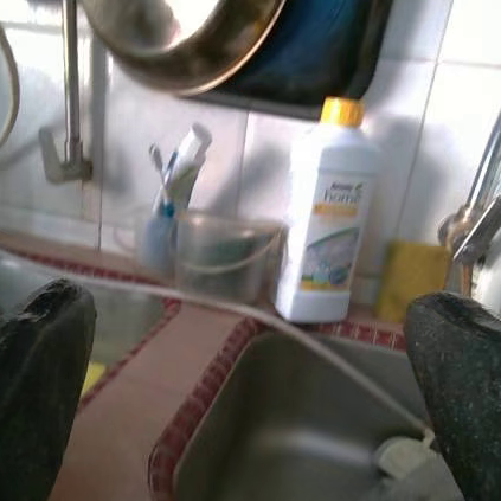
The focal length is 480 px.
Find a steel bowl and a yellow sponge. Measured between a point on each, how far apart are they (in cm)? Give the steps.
Steel bowl: at (178, 46), depth: about 48.1 cm
Yellow sponge: at (415, 265), depth: about 52.0 cm
Offset across the image: about 33.9 cm
Depth offset = 52.0 - 48.1 = 3.9 cm
Straight-line distance = sqrt(offset across the image^2 + depth offset^2) = sqrt(33.9^2 + 3.9^2) = 34.1 cm
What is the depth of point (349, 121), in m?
0.460
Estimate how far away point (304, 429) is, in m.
0.550
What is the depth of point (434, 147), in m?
0.508
